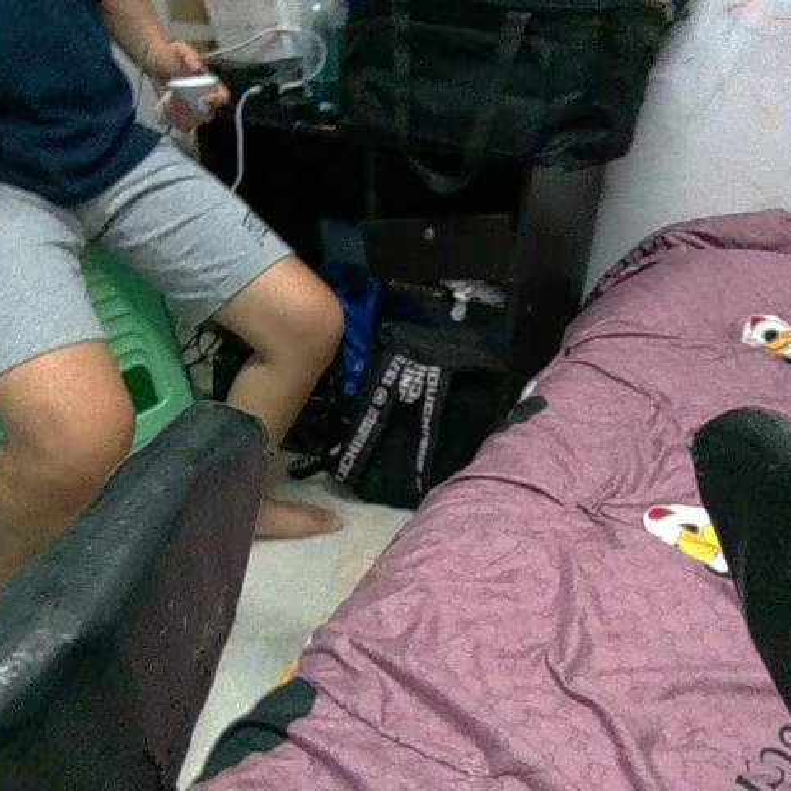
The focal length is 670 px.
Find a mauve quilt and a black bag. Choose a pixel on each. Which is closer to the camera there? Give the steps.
Mauve quilt: pixel (544, 635), depth ≈ 52.3 cm
Black bag: pixel (538, 81), depth ≈ 90.1 cm
Comparison: 52.3 < 90.1
Closer: mauve quilt
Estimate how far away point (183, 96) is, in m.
0.880
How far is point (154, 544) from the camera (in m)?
0.064
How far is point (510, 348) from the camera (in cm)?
115.4
